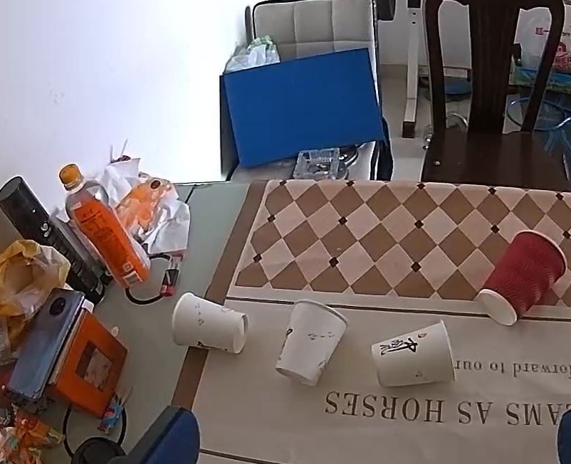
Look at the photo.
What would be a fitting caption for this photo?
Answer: Paper cups lie on their sides on a patterned table covering beside a cluttered table edge.
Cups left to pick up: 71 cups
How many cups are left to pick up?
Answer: There are 71 cups left to pick up.
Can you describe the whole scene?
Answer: A table with a brown and beige diamond-patterned covering holds several tipped-over paper cups, three white and one red. On the left side are a bottle with an orange label, a black cylinder, crumpled wrappers and other clutter. Behind the table are a light padded chair with a blue panel on it and a dark wooden chair.
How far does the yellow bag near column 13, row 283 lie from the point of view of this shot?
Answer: 21.3 inches
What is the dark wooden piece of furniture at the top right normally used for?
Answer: Sitting on
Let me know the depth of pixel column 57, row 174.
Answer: 26.8 inches
